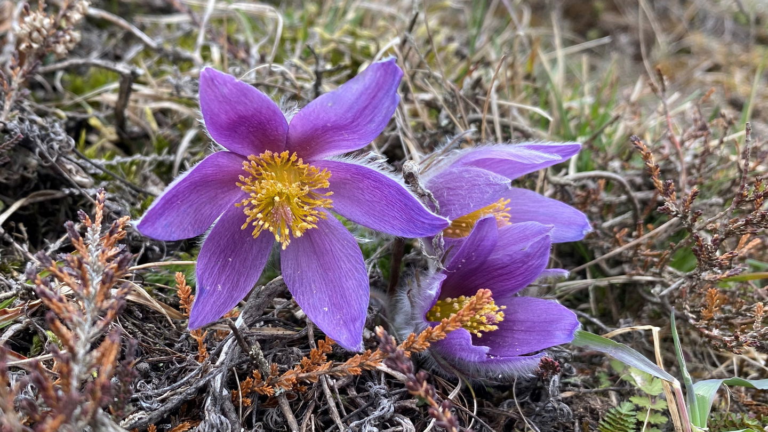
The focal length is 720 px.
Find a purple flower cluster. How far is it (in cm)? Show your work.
Pixel: (321, 249)
Edge pixels: (192, 169), (573, 317)
Size in the image = sqrt((573 - 192)^2 + (317 - 169)^2) = 409 px
True size ≈ 9.2 cm
Distance = focal length * true size / size in the image = 720 * 9.2 / 409 = 16.2 cm
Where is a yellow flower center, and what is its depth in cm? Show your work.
Pixel: (282, 195)
Edge pixels: (242, 167), (319, 220)
Size in the image = sqrt((319 - 242)^2 + (220 - 167)^2) = 93 px
True size ≈ 2.1 cm
Distance = focal length * true size / size in the image = 720 * 2.1 / 93 = 16.3 cm
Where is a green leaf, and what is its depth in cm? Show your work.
Pixel: (684, 369)
Edge pixels: (673, 308), (702, 426)
Size in the image = sqrt((702 - 673)^2 + (426 - 308)^2) = 122 px
True size ≈ 2.6 cm
Distance = focal length * true size / size in the image = 720 * 2.6 / 122 = 15.3 cm
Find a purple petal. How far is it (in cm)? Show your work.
Pixel: (329, 280)
Edge pixels: (312, 228), (352, 350)
Size in the image = sqrt((352 - 312)^2 + (350 - 228)^2) = 128 px
True size ≈ 2.9 cm
Distance = focal length * true size / size in the image = 720 * 2.9 / 128 = 16.3 cm
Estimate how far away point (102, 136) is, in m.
0.23
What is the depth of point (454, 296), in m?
0.17
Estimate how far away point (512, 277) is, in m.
0.16
